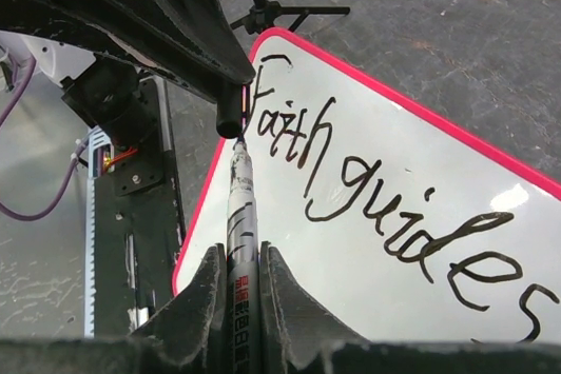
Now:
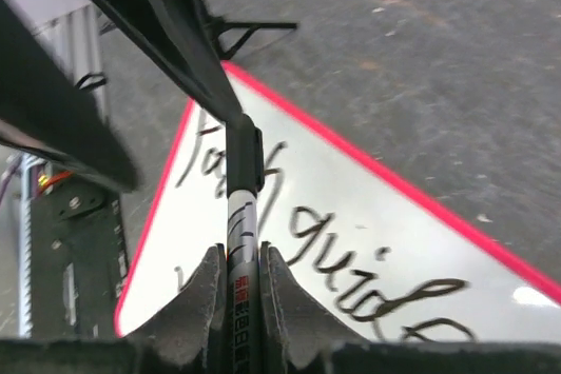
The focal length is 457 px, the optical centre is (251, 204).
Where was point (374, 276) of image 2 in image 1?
[421, 217]
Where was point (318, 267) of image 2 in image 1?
[367, 212]
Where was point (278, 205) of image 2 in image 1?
[328, 158]
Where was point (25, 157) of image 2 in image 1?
[91, 140]
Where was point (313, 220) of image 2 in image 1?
[362, 168]
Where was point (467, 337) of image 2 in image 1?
[514, 271]
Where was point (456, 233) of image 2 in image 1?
[501, 167]
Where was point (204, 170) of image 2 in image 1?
[259, 130]
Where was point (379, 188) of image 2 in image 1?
[425, 131]
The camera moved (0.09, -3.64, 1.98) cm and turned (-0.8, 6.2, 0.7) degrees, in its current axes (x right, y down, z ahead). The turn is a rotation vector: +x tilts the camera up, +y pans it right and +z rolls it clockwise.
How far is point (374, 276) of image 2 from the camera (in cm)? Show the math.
Match in image 1: (421, 217)
Lens distortion: small
With the camera's turn undone = (421, 217) rotated by (0.8, -6.2, -0.7) degrees = (367, 209)
Shift in y = 209 − 276 = -67 px
Pixels from centre = 209 − 204 = 5 px
Depth = (focal length × move down − pixels from centre × move ahead) / shift = (457 × (-3.64) − 5 × 1.98) / (-67) = (-1663.48 − 9.9) / (-67) = -1673.38 / (-67) = 25.0 cm
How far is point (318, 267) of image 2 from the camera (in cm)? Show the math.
Match in image 1: (367, 212)
Lens distortion: small
With the camera's turn undone = (367, 212) rotated by (0.8, -6.2, -0.7) degrees = (316, 204)
Shift in y = 204 − 267 = -63 px
Pixels from centre = 204 − 204 = 0 px
Depth = (focal length × move down − pixels from centre × move ahead) / shift = (457 × (-3.64) − 0 × 1.98) / (-63) = (-1663.48 − 0) / (-63) = -1663.48 / (-63) = 26.4 cm
